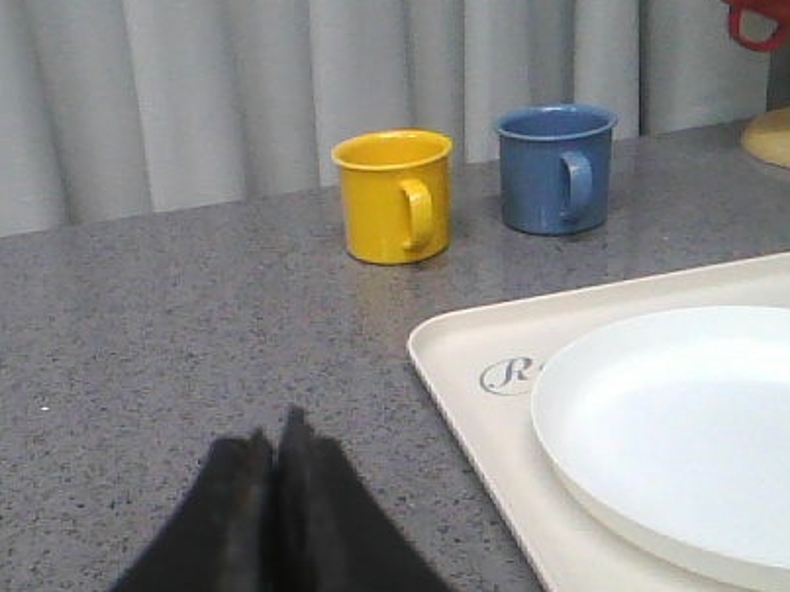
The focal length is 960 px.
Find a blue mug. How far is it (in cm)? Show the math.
Position in the image: (555, 146)
Endpoints: (500, 169), (608, 169)
Apparent size = 608 - 500 = 108 px
Real size ≈ 6.8 cm
Depth = focal length * real size / apparent size = 960 * 6.8 / 108 = 60.4 cm
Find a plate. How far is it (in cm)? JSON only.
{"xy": [730, 438], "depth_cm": 40.7}
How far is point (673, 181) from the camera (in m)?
0.707
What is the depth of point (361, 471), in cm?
42.0
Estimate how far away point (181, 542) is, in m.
0.088
